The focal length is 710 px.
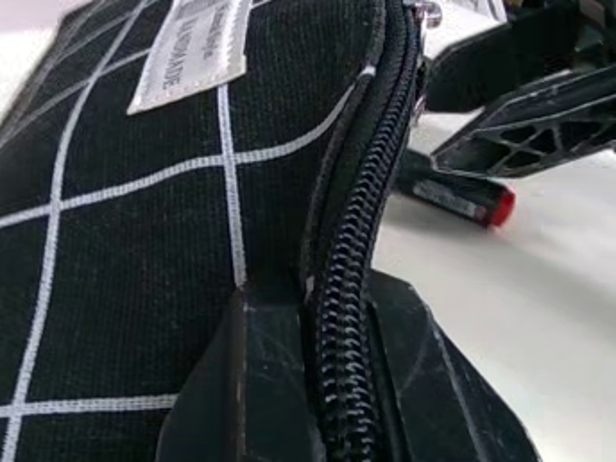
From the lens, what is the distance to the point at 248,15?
0.492 feet

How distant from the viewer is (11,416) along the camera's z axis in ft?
0.333

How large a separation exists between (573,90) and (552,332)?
81 millimetres

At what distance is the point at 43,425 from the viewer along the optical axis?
3.87 inches

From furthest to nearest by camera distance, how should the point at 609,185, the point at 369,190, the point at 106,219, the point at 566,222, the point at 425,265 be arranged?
the point at 609,185 > the point at 566,222 > the point at 425,265 > the point at 106,219 > the point at 369,190

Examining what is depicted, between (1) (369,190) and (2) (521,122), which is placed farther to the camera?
(2) (521,122)

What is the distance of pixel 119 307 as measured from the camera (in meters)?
0.108

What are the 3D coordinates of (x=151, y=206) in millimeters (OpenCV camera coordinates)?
(-27, -4, 120)

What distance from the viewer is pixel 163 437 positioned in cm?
6.5

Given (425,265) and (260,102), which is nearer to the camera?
(260,102)

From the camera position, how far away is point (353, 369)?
0.070 meters

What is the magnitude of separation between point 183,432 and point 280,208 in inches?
1.97

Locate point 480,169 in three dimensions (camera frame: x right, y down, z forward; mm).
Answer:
(61, -22, 257)

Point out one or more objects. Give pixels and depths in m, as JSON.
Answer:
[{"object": "black toothed zipper", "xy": [355, 274], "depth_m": 0.080}, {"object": "grid pouch", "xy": [99, 292], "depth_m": 0.112}, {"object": "stitched white cloth label", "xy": [196, 34], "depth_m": 0.155}]

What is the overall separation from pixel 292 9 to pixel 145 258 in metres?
0.061

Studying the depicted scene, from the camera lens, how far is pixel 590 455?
19.8 cm

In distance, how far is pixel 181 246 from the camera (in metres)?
0.112

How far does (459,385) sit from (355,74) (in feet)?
0.208
